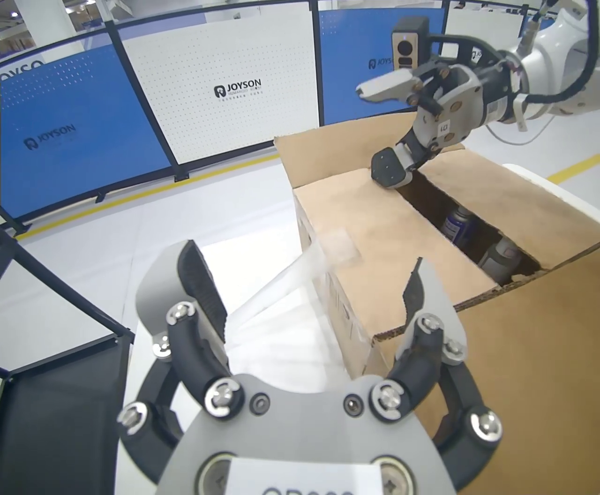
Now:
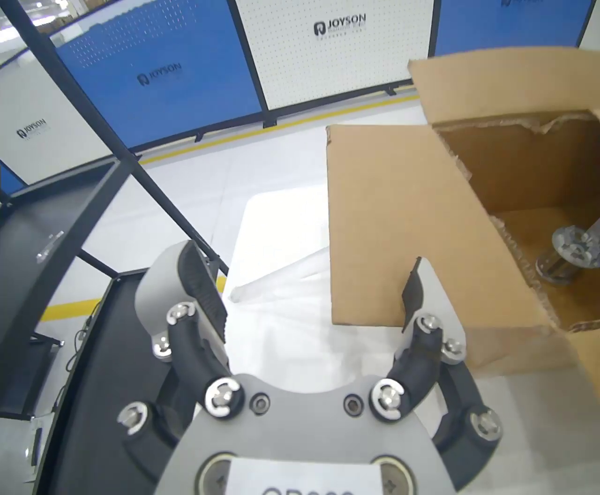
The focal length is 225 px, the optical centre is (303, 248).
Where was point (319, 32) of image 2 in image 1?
[220, 94]
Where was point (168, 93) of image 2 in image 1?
[60, 154]
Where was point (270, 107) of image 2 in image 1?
[179, 161]
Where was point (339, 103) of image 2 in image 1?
[249, 155]
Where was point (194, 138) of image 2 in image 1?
[95, 199]
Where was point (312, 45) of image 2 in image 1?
[215, 105]
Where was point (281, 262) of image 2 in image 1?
hidden
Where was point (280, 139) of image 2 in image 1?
[195, 192]
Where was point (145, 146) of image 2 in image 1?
[36, 214]
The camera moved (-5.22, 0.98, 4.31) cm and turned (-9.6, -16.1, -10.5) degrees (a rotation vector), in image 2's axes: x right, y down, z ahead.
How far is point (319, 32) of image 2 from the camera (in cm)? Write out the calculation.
In image 1: (220, 94)
Lens distortion: too large to triangulate
Depth ~ 167.8 cm
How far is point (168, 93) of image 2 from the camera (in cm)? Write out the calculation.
In image 1: (60, 154)
Lens distortion: too large to triangulate
Depth ~ 184.7 cm
